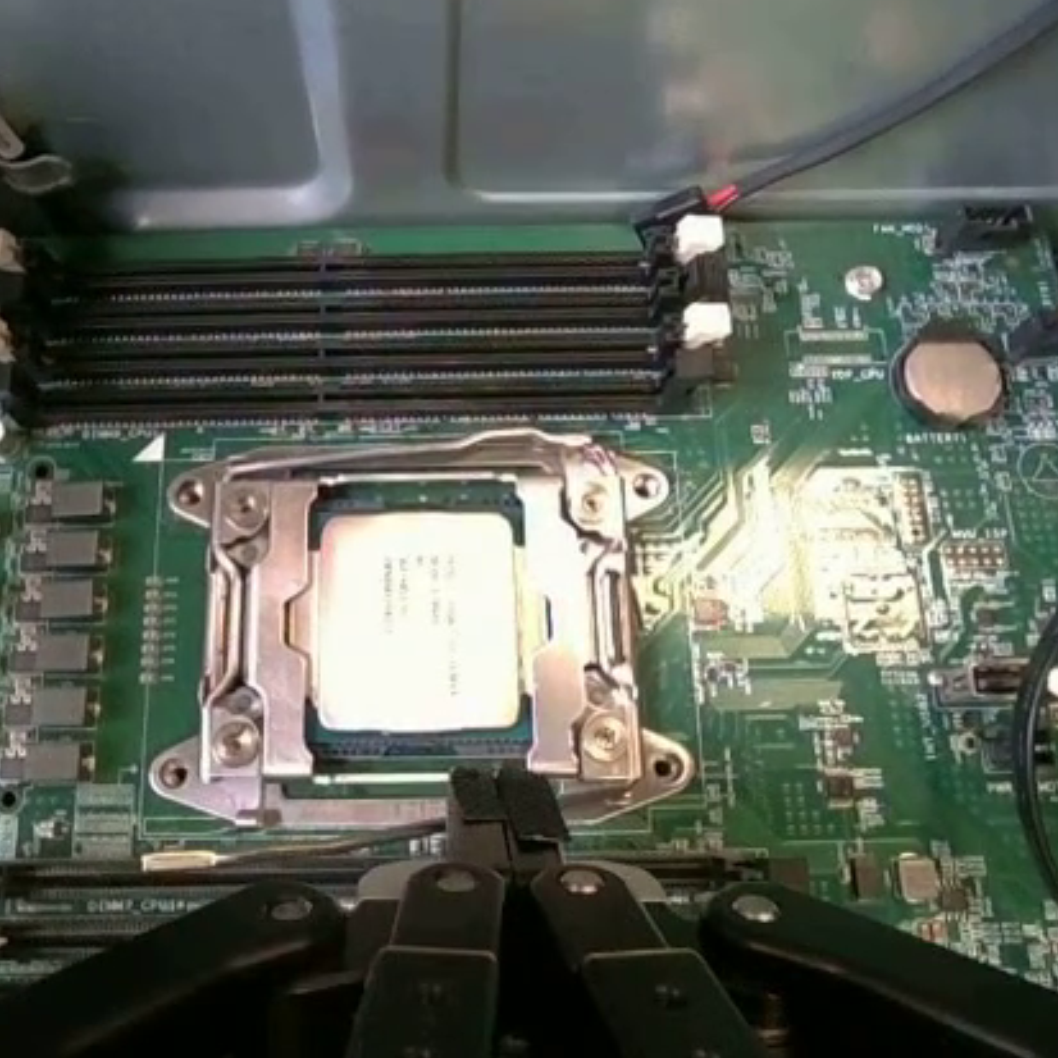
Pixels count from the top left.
Q: If a sideways scanning beam hits the coin battery @ 949,377 after the cpu @ 421,621, is it travelling toward the right or left?
(a) left
(b) right
A: b
Q: If the image were flipped so that left becomes right, which side of the cpu @ 421,621 would the coin battery @ 949,377 be on, left or right?
(a) left
(b) right
A: a
Q: If you crop this photo from the bottom edge upward, is the cpu @ 421,621 the last of the two to be cut away, compared with the coin battery @ 949,377?
(a) no
(b) yes
A: a
Q: Tearing strips off a print of this image starting at its bottom, which of the coin battery @ 949,377 or the cpu @ 421,621 is torn away first?
(a) the cpu
(b) the coin battery
A: a
